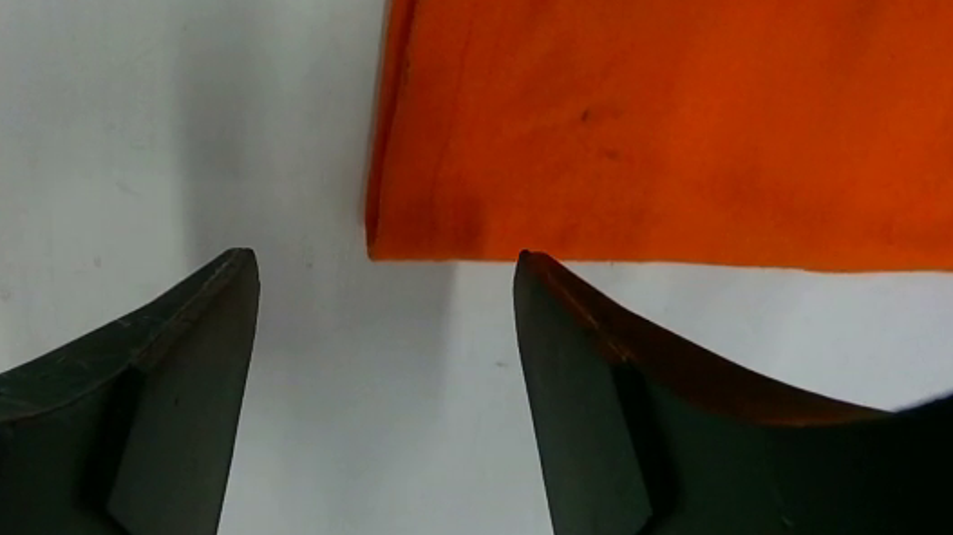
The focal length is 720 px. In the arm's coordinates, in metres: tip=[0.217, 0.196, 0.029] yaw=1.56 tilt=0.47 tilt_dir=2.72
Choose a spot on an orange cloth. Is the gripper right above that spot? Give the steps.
Orange cloth: pixel (740, 112)
Going straight down, the gripper lands at: (361, 205)
Error right in the picture ~ 0.098 m
Error up in the picture ~ 0.017 m
Picture right, in the arm's axes = (cos(yaw), sin(yaw)) = (cos(1.56), sin(1.56)) = (0.011, 1.000)
Picture up, in the arm's axes = (-sin(yaw), cos(yaw)) = (-1.000, 0.011)
Move = error right * picture right + error up * picture up = 0.098 * (0.011, 1.000) + 0.017 * (-1.000, 0.011) = (-0.016, 0.098) m
New position = tip + move = (0.217, 0.196) + (-0.016, 0.098) = (0.201, 0.294) m
Distance to move = sqrt((-0.016)**2 + 0.098**2) = 0.099 m
Lined up (within 0.02 m)? 0.099 >= 0.02, so no
